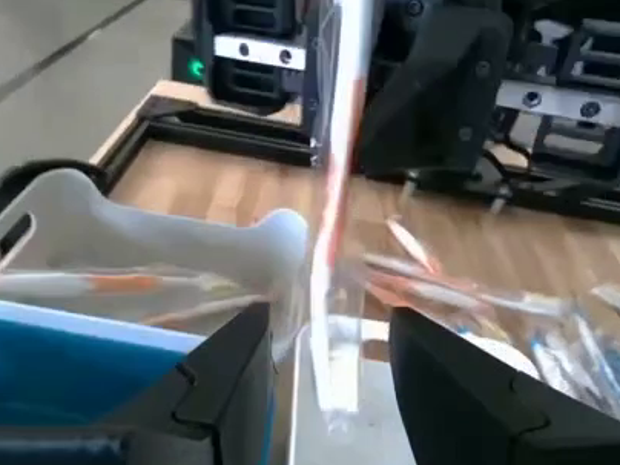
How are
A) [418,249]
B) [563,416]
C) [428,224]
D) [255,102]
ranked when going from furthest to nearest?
[428,224], [418,249], [255,102], [563,416]

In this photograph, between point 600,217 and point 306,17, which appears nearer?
point 306,17

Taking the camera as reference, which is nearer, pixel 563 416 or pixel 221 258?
pixel 563 416

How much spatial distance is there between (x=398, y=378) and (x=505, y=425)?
3.8 cm

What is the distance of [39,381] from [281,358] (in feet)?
0.479

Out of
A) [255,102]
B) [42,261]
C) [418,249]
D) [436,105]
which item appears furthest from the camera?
[418,249]

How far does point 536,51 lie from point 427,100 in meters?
0.052

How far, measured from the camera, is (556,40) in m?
0.186

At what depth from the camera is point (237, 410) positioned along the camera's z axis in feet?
0.221

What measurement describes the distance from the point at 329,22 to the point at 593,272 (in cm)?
49.0

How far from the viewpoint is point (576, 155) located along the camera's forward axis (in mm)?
201

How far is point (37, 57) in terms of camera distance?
2.915 metres

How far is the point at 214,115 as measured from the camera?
0.623m

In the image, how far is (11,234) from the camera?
12.99 inches

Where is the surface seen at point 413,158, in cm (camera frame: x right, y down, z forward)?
(3.7, -2.6, 18.2)

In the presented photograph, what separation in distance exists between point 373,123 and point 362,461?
225 mm

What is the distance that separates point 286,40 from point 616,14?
0.412 ft

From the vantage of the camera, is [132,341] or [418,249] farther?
[418,249]

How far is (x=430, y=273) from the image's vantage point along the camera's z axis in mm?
454

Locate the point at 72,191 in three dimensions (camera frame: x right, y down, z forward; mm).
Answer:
(-175, -31, 359)

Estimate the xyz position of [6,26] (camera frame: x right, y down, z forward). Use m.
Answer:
(-2.012, -1.366, 3.230)

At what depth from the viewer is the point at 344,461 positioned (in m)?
0.297

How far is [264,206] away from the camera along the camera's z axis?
0.514 m
